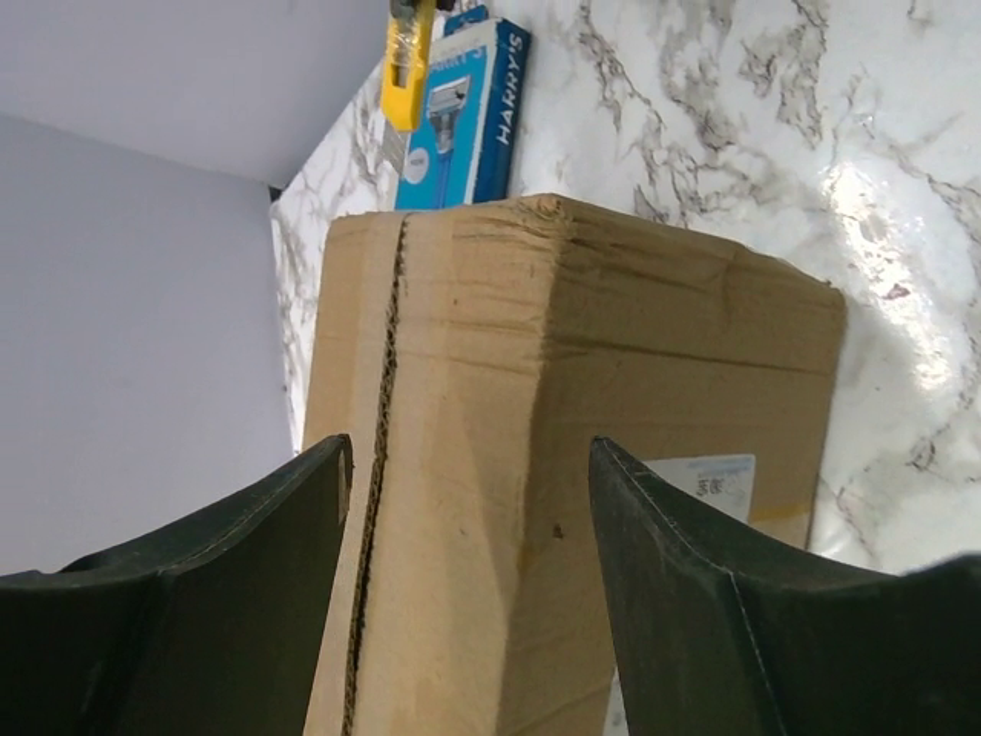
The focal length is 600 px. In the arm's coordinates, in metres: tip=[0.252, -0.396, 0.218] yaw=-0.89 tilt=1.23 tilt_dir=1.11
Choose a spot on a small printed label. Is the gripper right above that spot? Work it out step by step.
Small printed label: pixel (721, 479)
Going straight down, the gripper lands at: (522, 451)
Error right in the image ~ 0.003 m
Error up in the image ~ -0.009 m
Image right, in the arm's axes = (cos(yaw), sin(yaw)) = (cos(-0.89), sin(-0.89)) = (0.629, -0.777)
Image up, in the arm's axes = (-sin(yaw), cos(yaw)) = (0.777, 0.629)
Move = error right * image right + error up * image up = 0.003 * (0.629, -0.777) + (-0.009) * (0.777, 0.629) = (-0.005, -0.008) m
Target = tip + move = (0.252, -0.396) + (-0.005, -0.008) = (0.247, -0.404) m
Length of the move = sqrt((-0.005)**2 + (-0.008)**2) = 0.009 m
Lined up (within 0.02 m)? 0.009 < 0.02, so yes
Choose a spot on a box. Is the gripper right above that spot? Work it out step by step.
Box: pixel (495, 336)
Going straight down, the gripper lands at: (522, 451)
Error right in the image ~ -0.008 m
Error up in the image ~ 0.033 m
Image right, in the arm's axes = (cos(yaw), sin(yaw)) = (cos(-0.89), sin(-0.89)) = (0.629, -0.777)
Image up, in the arm's axes = (-sin(yaw), cos(yaw)) = (0.777, 0.629)
Move = error right * image right + error up * image up = -0.008 * (0.629, -0.777) + 0.033 * (0.777, 0.629) = (0.021, 0.027) m
Target = tip + move = (0.252, -0.396) + (0.021, 0.027) = (0.273, -0.369) m
Length of the move = sqrt(0.021**2 + 0.027**2) = 0.034 m
Lined up (within 0.02 m)? 0.034 >= 0.02, so no
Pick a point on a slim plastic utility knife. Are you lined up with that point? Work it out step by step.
Slim plastic utility knife: pixel (410, 23)
Going straight down, the gripper lands at: (522, 451)
Error right in the image ~ -0.075 m
Error up in the image ~ 0.181 m
Image right, in the arm's axes = (cos(yaw), sin(yaw)) = (cos(-0.89), sin(-0.89)) = (0.629, -0.777)
Image up, in the arm's axes = (-sin(yaw), cos(yaw)) = (0.777, 0.629)
Move = error right * image right + error up * image up = -0.075 * (0.629, -0.777) + 0.181 * (0.777, 0.629) = (0.093, 0.172) m
Target = tip + move = (0.252, -0.396) + (0.093, 0.172) = (0.345, -0.224) m
Length of the move = sqrt(0.093**2 + 0.172**2) = 0.196 m
Lined up (within 0.02 m)? 0.196 >= 0.02, so no
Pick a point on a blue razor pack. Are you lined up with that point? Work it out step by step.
Blue razor pack: pixel (457, 154)
Going straight down, the gripper lands at: (522, 451)
Error right in the image ~ -0.211 m
Error up in the image ~ 0.224 m
Image right, in the arm's axes = (cos(yaw), sin(yaw)) = (cos(-0.89), sin(-0.89)) = (0.629, -0.777)
Image up, in the arm's axes = (-sin(yaw), cos(yaw)) = (0.777, 0.629)
Move = error right * image right + error up * image up = -0.211 * (0.629, -0.777) + 0.224 * (0.777, 0.629) = (0.041, 0.305) m
Target = tip + move = (0.252, -0.396) + (0.041, 0.305) = (0.293, -0.091) m
Length of the move = sqrt(0.041**2 + 0.305**2) = 0.308 m
Lined up (within 0.02 m)? 0.308 >= 0.02, so no
